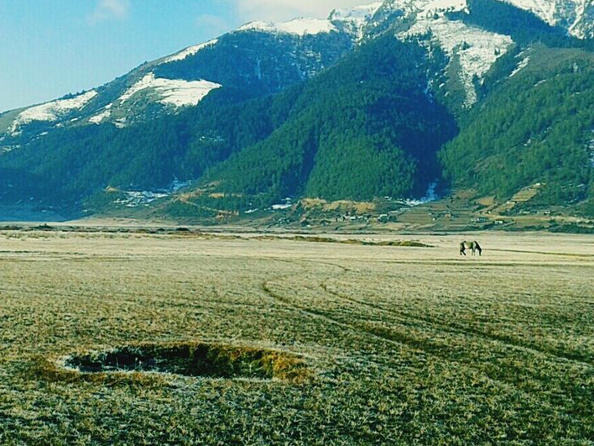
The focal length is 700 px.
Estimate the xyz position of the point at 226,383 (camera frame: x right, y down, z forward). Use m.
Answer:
(-1.63, 3.64, 15.91)

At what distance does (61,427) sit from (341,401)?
558 centimetres

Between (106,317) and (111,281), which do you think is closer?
(106,317)

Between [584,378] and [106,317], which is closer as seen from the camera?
[584,378]

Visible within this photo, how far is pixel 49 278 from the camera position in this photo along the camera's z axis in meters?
39.1

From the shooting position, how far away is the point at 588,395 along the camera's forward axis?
15.7 m

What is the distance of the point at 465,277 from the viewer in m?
48.0

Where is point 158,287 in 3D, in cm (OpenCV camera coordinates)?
(-713, 333, 3553)

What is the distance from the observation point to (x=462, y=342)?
72.3 feet

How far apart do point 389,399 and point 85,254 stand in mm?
58701

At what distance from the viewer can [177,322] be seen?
78.5 feet

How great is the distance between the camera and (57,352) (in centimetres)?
1806

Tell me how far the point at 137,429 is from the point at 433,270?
146ft

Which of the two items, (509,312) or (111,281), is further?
(111,281)

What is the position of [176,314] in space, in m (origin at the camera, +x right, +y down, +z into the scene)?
(-4.47, 3.40, 25.75)

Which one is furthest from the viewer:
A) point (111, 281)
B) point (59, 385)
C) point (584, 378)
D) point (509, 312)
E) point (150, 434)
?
point (111, 281)

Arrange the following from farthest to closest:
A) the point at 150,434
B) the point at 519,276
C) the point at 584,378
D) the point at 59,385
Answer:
1. the point at 519,276
2. the point at 584,378
3. the point at 59,385
4. the point at 150,434

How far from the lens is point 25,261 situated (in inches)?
2085

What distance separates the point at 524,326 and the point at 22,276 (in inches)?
1079

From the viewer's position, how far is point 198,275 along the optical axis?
4437 cm

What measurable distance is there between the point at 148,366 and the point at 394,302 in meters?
16.1

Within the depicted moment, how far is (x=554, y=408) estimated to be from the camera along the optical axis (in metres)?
14.5

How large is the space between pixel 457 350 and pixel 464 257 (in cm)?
6061
